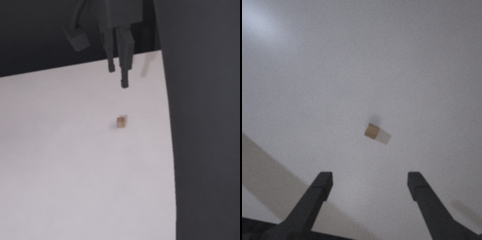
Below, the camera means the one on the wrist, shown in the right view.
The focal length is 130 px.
- What planar nudge makes the fingers point straight at the block at (371, 131)? Answer in a sentence.
- Slide 0.2 centimeters to the right and 0.3 centimeters up.
- Please estimate how far the block at (371, 131) lies ahead of the gripper tips along its pointing axis. Tell me briefly.
- Approx. 11.6 centimeters.
